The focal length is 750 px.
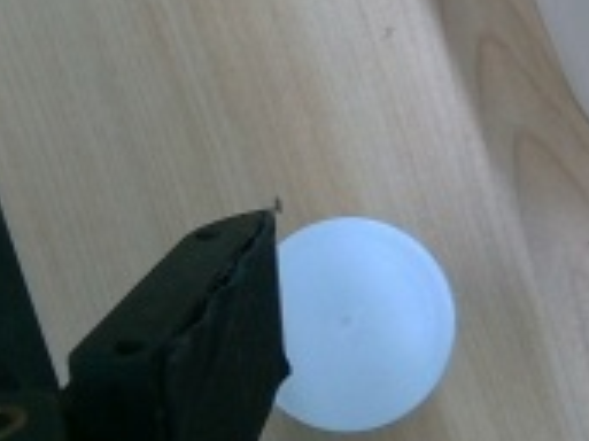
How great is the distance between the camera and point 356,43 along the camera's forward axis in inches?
8.00

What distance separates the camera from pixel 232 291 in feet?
0.282

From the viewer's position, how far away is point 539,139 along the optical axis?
0.628 feet

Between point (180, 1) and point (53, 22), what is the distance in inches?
1.35

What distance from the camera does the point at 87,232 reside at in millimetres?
211

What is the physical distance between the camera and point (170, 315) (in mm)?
78

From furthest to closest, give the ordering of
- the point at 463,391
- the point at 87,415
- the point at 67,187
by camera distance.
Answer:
the point at 67,187, the point at 463,391, the point at 87,415

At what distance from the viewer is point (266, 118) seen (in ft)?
0.674

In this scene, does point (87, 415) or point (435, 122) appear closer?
point (87, 415)

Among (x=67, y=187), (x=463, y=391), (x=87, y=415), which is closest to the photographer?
(x=87, y=415)

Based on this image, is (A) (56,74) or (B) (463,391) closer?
(B) (463,391)

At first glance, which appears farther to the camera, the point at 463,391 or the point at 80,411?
the point at 463,391

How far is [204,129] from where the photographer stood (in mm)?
208

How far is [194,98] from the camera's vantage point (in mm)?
209

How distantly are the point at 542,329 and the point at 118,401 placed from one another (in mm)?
140

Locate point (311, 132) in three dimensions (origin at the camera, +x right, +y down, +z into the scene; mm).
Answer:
(5, -23, 203)

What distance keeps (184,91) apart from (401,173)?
62mm

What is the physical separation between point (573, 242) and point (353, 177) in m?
0.061

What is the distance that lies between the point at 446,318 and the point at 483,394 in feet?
0.195

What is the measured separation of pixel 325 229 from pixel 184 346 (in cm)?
7.3

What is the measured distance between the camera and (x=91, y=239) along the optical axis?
210 mm

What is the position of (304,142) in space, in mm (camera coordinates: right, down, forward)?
(4, -21, 203)

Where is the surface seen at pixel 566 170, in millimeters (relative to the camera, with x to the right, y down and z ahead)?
(72, -13, 189)
